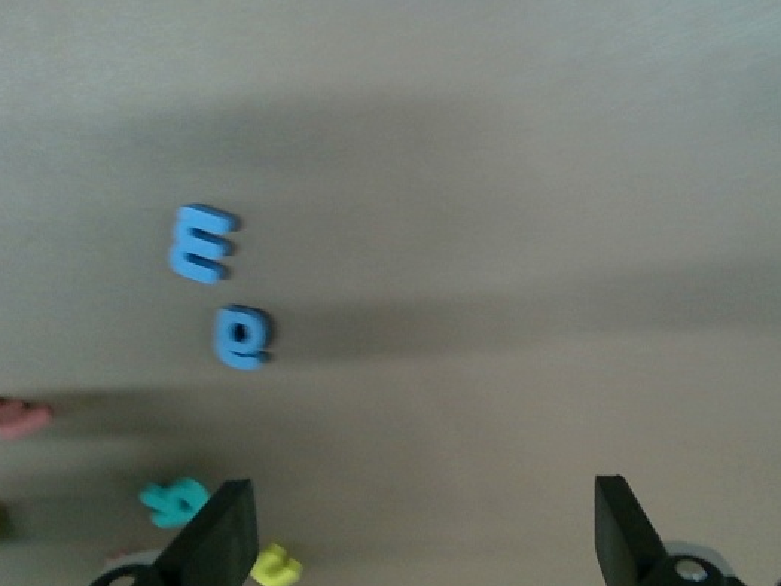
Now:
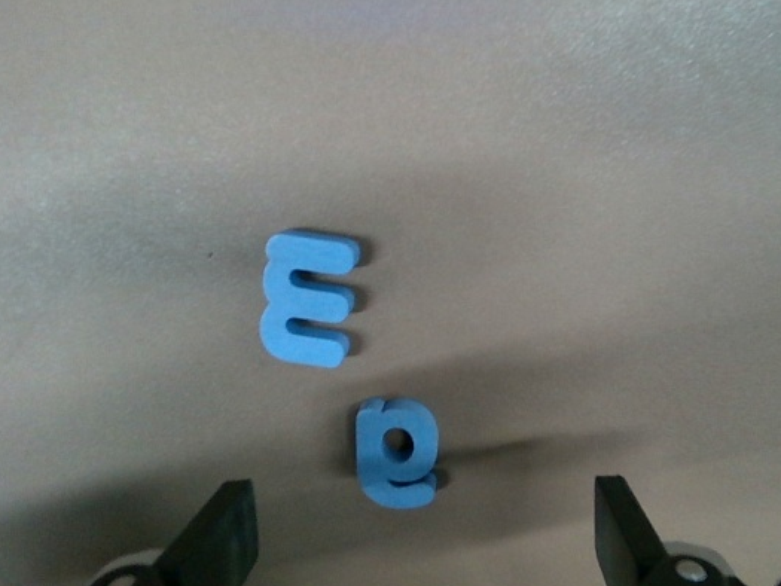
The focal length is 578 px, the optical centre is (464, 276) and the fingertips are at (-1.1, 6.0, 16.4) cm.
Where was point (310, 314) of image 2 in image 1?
[198, 252]
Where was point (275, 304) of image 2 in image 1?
[178, 243]
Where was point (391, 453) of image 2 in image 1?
[235, 336]
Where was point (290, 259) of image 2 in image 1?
[190, 221]
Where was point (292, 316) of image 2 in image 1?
[187, 251]
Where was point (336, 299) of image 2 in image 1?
[216, 247]
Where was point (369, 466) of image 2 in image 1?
[219, 341]
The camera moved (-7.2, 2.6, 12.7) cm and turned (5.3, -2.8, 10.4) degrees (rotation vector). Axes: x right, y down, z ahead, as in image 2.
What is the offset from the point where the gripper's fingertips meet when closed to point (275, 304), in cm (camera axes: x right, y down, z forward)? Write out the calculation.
Match in image 1: (178, 243)
Lens distortion: too large to triangulate
Depth ≈ 15.5 cm
Right of the camera = (x - centre x) · depth / focal length = (275 - 464) · 15.5 / 578 = -5.1 cm
Down from the camera = (y - centre y) · depth / focal length = (304 - 276) · 15.5 / 578 = 0.8 cm
Offset = (right, down, depth) - fingertips = (-5.1, 0.8, 15.5) - (-1.1, 6.0, 16.4) = (-4.0, -5.2, -0.9) cm
Between the fingers? no
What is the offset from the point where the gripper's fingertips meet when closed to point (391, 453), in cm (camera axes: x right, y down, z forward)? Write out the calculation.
Match in image 1: (235, 336)
Lens distortion: small
Corrected for the turn = (235, 336) rotated by (-5.3, 2.8, -10.4) degrees = (283, 427)
Parallax in x = 283 - 391 = -108 px
Pixels from centre = 283 - 464 = -181 px
Depth = (focal length · move right - pixels from centre · move ahead) / parallax = (578 · (-7.2) - (-181) · 12.7) / (-108) = (-4161.6 - (-2298.7)) / (-108) = -1862.9 / (-108) = 17.2 cm
Right of the camera = (x - centre x) · depth / focal length = (391 - 464) · 17.2 / 578 = -2.2 cm
Down from the camera = (y - centre y) · depth / focal length = (453 - 276) · 17.2 / 578 = 5.3 cm
Offset = (right, down, depth) - fingertips = (-2.2, 5.3, 17.2) - (-1.1, 6.0, 16.4) = (-1.1, -0.7, 0.8) cm
Between the fingers? maybe
